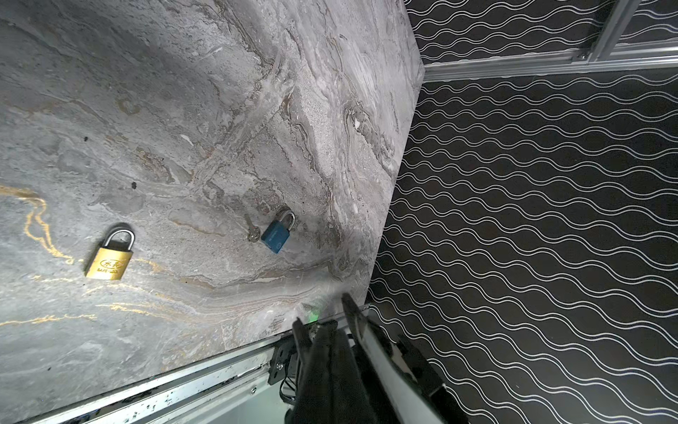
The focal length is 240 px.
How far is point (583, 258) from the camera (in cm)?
49.6
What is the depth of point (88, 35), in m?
0.176
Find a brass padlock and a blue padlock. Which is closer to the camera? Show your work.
Brass padlock: at (109, 264), depth ≈ 20.3 cm
Blue padlock: at (274, 237), depth ≈ 34.6 cm
Compare the depths: 20.3 < 34.6
Closer to the camera: brass padlock
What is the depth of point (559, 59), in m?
0.595
